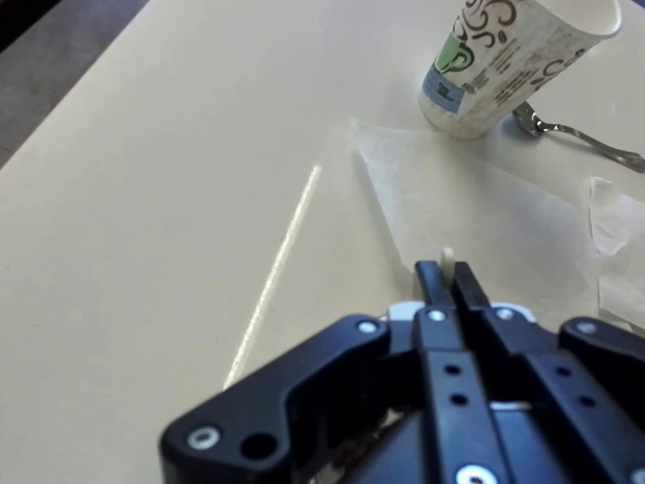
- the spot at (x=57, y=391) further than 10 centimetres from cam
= yes
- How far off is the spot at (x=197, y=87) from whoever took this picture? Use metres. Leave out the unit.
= 0.294
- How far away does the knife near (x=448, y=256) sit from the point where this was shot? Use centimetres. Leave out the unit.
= 17.0
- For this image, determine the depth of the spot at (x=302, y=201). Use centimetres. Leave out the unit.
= 28.2
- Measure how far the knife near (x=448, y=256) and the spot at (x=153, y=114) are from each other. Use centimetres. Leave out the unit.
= 18.7
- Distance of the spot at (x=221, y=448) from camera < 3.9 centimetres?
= no
